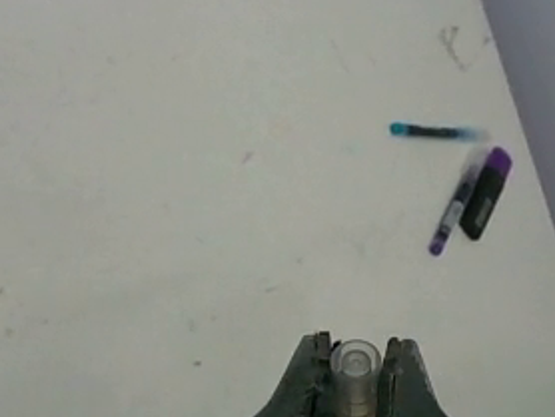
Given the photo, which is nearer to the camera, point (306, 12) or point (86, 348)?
point (86, 348)

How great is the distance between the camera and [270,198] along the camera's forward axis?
19.49 inches

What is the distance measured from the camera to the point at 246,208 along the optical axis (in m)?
0.48

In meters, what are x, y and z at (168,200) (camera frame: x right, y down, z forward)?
(-0.058, -0.004, 0.443)

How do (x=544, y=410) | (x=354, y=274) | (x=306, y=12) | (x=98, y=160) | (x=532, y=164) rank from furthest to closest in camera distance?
(x=532, y=164), (x=544, y=410), (x=306, y=12), (x=354, y=274), (x=98, y=160)

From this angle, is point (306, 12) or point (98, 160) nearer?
point (98, 160)

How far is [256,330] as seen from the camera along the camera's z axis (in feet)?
1.50

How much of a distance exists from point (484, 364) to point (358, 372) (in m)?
0.52

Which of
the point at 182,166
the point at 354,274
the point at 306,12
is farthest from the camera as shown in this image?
the point at 306,12

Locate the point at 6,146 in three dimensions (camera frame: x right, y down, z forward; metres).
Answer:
(-0.123, -0.029, 0.390)

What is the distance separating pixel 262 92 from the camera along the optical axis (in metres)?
0.52

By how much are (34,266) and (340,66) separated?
0.29 m

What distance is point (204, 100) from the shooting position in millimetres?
482

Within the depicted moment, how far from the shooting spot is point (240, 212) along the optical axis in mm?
475

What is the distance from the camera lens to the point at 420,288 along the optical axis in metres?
0.57

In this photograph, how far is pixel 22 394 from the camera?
361 millimetres

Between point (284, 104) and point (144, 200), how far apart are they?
0.455 feet

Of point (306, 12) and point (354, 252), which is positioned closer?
point (354, 252)

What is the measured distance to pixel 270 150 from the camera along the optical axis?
0.51 meters

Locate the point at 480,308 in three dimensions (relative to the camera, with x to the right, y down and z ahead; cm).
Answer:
(16.6, 8.2, 62.3)

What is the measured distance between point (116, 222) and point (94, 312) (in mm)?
48

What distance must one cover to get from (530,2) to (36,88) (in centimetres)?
56.2

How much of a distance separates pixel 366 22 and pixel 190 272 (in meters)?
0.29
